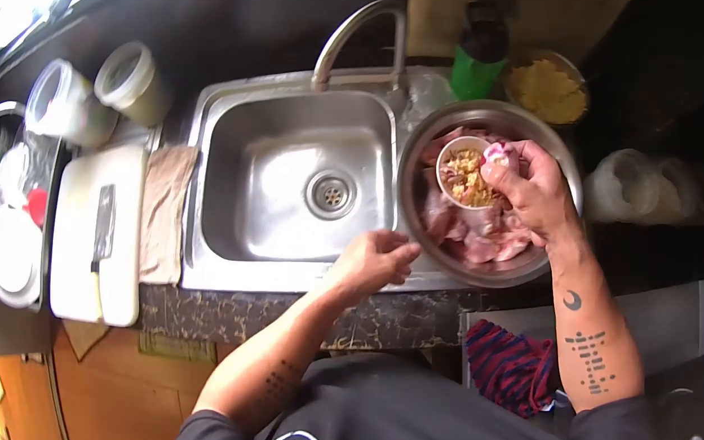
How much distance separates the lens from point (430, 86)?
52.8cm

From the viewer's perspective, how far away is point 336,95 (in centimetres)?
66.2

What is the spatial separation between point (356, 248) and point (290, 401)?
20.0 cm

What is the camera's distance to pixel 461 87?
1.698 ft

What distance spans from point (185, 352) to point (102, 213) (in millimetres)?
1024

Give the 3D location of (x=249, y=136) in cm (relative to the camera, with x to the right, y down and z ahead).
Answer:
(-24.6, -19.4, 77.8)

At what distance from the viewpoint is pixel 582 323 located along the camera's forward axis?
28.8 centimetres

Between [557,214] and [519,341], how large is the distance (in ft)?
0.854

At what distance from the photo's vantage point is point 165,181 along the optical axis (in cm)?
66.7

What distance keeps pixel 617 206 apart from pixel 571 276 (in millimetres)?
257

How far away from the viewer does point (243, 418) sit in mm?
311

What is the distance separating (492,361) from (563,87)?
0.514m

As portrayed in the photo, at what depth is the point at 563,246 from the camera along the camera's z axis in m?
0.290

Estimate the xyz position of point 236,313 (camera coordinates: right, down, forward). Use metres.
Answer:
(-0.214, 0.168, 0.592)

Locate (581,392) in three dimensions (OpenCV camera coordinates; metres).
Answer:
(0.247, 0.195, 0.286)

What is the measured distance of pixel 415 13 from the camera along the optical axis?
51.6cm

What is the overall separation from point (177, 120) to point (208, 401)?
59.7 cm

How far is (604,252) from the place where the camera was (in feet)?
1.663
